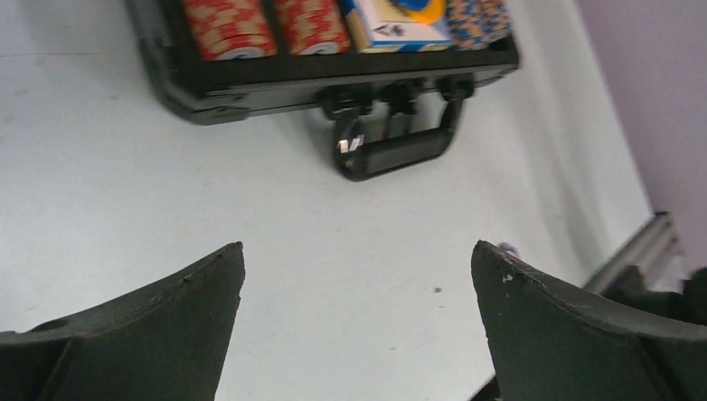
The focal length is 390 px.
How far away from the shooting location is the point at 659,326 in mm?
68

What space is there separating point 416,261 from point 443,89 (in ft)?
0.468

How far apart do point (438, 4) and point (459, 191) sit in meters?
0.162

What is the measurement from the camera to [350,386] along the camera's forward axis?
259 mm

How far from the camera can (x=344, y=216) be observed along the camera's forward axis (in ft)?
0.938

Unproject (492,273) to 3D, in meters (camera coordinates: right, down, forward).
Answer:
(0.045, 0.024, 0.124)

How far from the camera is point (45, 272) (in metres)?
0.183

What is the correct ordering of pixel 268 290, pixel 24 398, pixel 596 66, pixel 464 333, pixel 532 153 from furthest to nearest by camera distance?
pixel 596 66 > pixel 532 153 > pixel 464 333 > pixel 268 290 > pixel 24 398

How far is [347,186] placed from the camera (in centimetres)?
29.3

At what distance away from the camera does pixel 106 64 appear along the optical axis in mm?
216

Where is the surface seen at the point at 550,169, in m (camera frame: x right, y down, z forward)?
(0.243, -0.038, 0.474)

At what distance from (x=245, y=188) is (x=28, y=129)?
4.31 inches

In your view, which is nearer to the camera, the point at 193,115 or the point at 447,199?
the point at 193,115

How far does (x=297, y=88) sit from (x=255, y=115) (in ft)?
0.116

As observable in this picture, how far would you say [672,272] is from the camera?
2.066 ft

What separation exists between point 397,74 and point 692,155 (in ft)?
2.070

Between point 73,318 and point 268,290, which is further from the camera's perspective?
point 268,290

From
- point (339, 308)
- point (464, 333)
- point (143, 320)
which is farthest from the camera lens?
point (464, 333)

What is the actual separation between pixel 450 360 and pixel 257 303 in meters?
0.173

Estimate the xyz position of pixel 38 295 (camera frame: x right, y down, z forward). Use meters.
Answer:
(-0.145, 0.044, 0.179)

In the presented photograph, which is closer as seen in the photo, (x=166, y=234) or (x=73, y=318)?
(x=73, y=318)

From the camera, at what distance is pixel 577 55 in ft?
1.986

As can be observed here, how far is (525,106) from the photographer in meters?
0.473
